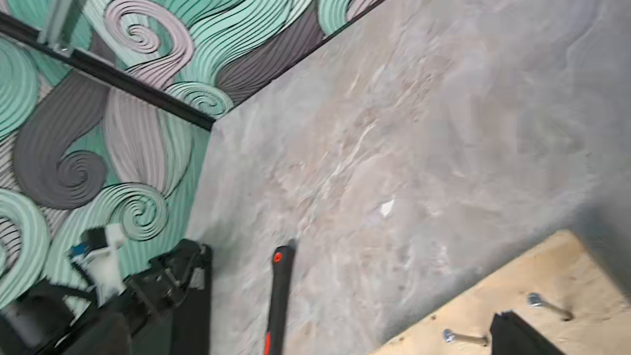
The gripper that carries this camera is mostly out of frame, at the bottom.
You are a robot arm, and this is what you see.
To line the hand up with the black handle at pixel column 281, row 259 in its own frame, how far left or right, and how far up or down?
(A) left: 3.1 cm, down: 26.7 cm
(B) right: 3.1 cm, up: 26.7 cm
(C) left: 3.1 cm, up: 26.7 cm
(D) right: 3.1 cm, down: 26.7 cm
(A)

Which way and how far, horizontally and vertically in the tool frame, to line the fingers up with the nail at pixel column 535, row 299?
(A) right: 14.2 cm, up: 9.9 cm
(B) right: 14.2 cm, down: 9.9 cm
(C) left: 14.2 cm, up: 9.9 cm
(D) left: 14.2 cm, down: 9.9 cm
(B)

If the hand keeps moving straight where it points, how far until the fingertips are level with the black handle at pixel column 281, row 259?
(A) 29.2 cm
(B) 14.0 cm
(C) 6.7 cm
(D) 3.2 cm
(A)

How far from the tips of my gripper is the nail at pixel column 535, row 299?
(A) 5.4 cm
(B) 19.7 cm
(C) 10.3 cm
(B)

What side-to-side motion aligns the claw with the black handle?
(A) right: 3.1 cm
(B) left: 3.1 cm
(B)

